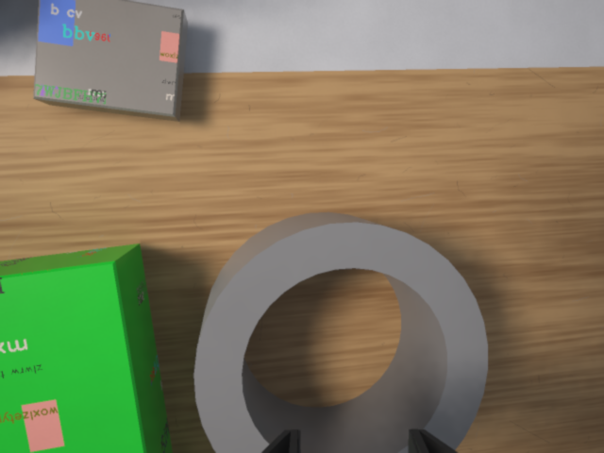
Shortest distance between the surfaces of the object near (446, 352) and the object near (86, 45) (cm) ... 5.8
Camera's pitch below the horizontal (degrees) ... 80
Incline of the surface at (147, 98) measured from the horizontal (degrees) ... 0
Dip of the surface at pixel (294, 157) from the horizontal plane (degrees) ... 0
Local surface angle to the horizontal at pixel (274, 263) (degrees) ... 0
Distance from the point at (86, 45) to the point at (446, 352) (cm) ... 17.5
